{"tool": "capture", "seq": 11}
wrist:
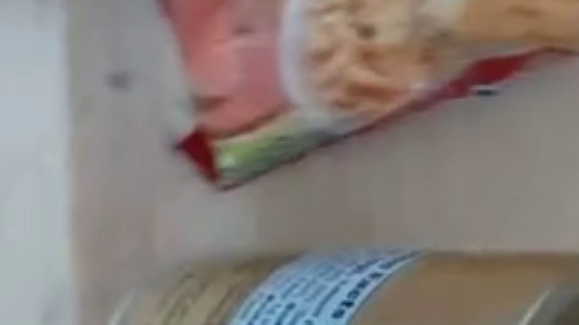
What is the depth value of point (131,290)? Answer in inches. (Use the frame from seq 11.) 7.6 inches
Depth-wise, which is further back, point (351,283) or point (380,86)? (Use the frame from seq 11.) point (380,86)
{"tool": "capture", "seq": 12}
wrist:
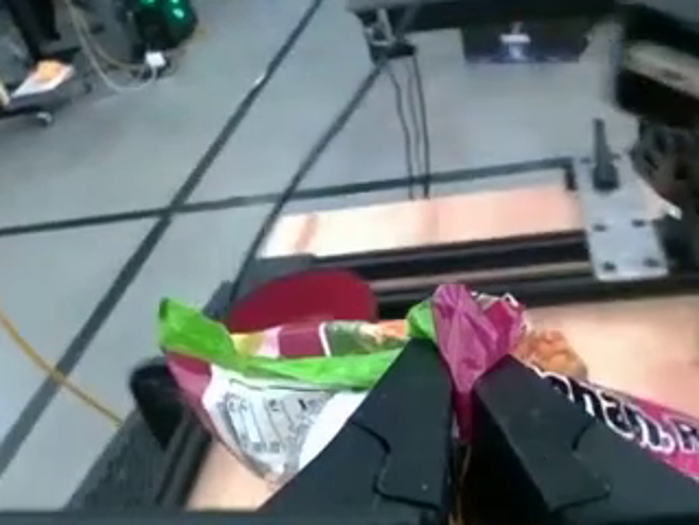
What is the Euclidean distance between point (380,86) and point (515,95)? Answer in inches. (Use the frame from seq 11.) 2.0 inches
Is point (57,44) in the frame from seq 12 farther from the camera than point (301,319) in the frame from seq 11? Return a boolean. true
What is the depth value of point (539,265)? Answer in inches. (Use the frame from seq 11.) 3.7 inches
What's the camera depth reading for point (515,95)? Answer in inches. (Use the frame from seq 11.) 7.5 inches
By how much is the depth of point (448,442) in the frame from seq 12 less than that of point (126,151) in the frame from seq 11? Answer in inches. 4.5 inches
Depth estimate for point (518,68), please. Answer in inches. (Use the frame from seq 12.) 121.2 inches
